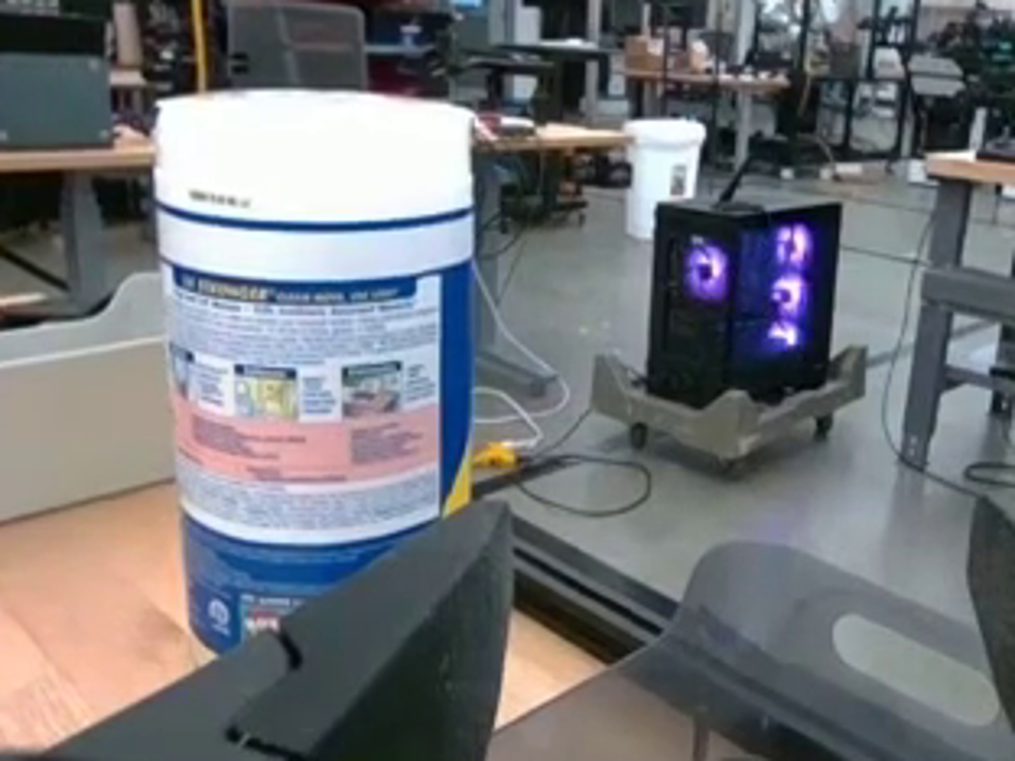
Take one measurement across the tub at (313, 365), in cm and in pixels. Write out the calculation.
Real size ≈ 10.9 cm
Edges: (166, 376), (478, 354)
Apparent size = √((478 − 166)² + (376 − 354)²) = 313 px
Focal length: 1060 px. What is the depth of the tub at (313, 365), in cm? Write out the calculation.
Distance = focal length × real size / apparent size = 1060 × 10.9 / 313 = 36.9 cm
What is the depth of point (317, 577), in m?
0.378
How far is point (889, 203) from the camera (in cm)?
487.6
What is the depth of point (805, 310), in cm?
302.6
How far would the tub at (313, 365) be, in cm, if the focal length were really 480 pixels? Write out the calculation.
Distance = focal length × real size / apparent size = 480 × 10.9 / 313 = 16.7 cm
